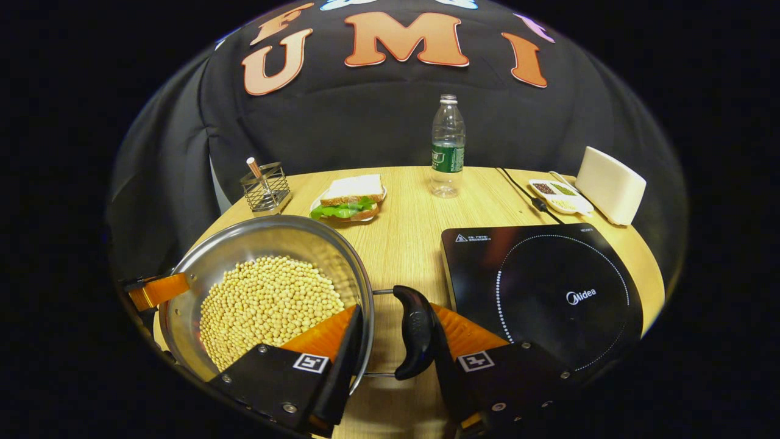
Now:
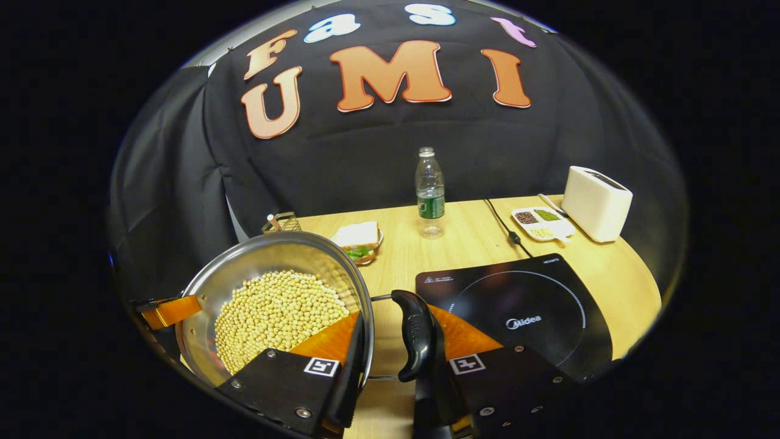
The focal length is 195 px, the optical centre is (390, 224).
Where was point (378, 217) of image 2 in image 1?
[379, 174]
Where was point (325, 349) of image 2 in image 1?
on the gripper
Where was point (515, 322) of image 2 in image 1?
[574, 295]
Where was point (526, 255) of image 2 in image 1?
[556, 222]
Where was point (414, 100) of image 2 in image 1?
[429, 61]
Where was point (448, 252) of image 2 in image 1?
[466, 213]
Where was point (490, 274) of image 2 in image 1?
[531, 236]
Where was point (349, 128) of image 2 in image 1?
[355, 82]
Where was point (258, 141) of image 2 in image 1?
[251, 98]
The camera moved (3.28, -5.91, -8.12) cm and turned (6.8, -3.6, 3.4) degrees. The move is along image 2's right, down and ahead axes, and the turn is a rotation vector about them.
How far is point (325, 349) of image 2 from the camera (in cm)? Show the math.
Same point in image 1: it moves with the camera, so can't triangulate
Depth: about 7.8 cm
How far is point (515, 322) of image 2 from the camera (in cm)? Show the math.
Same point in image 1: (574, 295)
Lens distortion: too large to triangulate
Depth: about 17.2 cm
